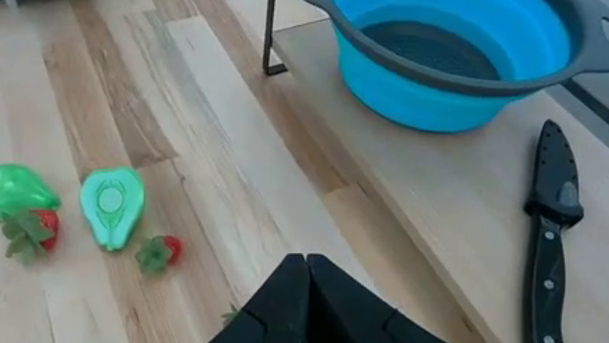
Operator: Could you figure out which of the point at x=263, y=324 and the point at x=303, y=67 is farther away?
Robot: Probably the point at x=303, y=67.
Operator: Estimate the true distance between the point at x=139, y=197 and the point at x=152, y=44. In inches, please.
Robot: 8.4 in
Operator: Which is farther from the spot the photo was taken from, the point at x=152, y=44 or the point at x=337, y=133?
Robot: Looks like the point at x=152, y=44.
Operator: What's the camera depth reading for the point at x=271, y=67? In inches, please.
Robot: 18.3 in, roughly.
